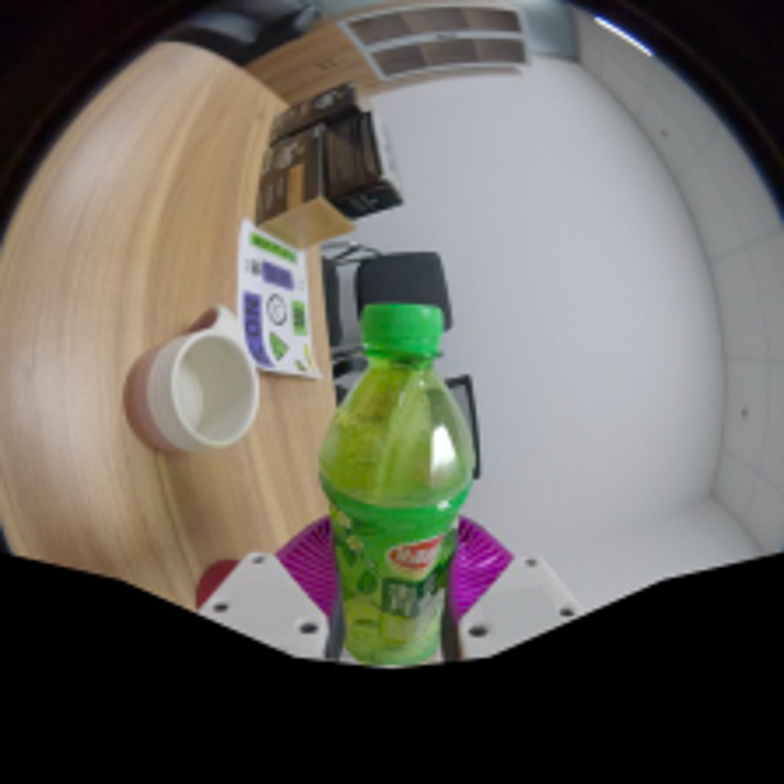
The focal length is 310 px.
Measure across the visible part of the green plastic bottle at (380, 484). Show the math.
Actual size: about 4.8 cm
Edge pixels: (323, 484), (470, 484)
Size in the image = 470 - 323 = 147 px
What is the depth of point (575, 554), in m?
1.300
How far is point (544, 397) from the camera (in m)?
1.337
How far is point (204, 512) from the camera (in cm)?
20.8
